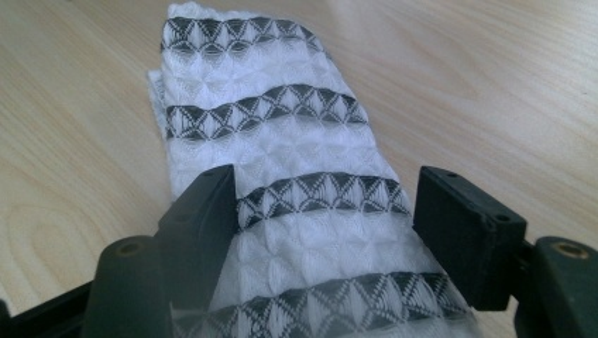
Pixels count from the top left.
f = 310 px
Looking at point (440,295) and point (454,45), the camera sits closer to point (440,295).
Looking at point (59,265) and point (200,33), the camera sits closer to point (59,265).
Point (158,165) is at a depth of 124 mm.
The distance from the camera to point (267,76) is 112 mm.
